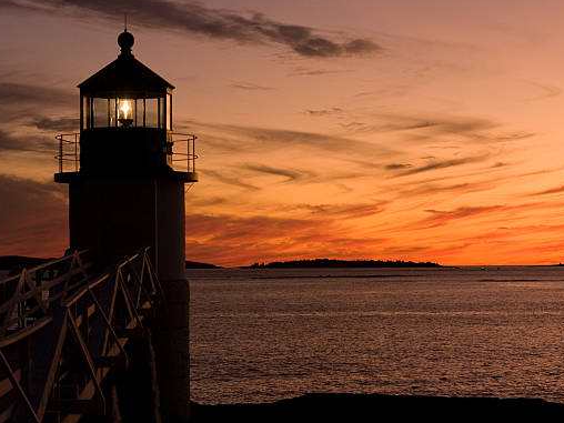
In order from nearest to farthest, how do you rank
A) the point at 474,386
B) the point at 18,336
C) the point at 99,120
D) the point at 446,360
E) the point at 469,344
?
the point at 18,336 → the point at 99,120 → the point at 474,386 → the point at 446,360 → the point at 469,344

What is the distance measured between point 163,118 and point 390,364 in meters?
29.7

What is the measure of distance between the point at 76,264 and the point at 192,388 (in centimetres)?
2026

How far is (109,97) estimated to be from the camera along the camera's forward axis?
73.9ft

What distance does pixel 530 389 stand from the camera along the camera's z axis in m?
39.4

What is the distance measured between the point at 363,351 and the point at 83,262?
36741 mm

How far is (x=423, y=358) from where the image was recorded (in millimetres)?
51370

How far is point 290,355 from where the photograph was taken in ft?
168

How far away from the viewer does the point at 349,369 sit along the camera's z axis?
152 feet

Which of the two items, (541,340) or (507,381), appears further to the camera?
(541,340)

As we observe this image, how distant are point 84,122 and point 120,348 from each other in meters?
11.6

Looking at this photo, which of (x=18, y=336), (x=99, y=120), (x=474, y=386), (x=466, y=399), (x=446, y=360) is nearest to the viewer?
(x=18, y=336)

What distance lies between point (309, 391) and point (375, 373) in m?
7.45

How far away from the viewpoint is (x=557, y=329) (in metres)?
76.3

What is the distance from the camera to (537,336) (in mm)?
67540

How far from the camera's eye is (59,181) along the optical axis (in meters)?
21.5

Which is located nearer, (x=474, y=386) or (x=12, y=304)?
(x=12, y=304)

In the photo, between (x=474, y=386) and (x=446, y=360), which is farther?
(x=446, y=360)

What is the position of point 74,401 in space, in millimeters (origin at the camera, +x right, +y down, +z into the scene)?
(-2239, 2053, 8832)

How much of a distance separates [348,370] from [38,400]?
39.8 meters

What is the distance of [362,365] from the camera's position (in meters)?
47.7

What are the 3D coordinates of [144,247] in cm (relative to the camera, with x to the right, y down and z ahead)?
(-352, 91, 2102)

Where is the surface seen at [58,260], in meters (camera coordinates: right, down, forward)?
(-4.63, 1.01, 16.91)
